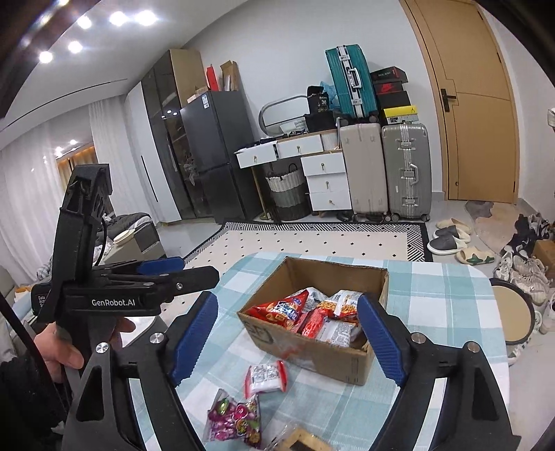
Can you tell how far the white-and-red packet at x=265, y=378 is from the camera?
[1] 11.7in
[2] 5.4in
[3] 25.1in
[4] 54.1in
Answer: [1]
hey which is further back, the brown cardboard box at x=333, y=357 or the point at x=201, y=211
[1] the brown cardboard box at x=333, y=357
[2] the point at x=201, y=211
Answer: [2]
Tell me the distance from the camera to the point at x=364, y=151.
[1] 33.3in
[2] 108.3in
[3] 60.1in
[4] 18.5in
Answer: [3]
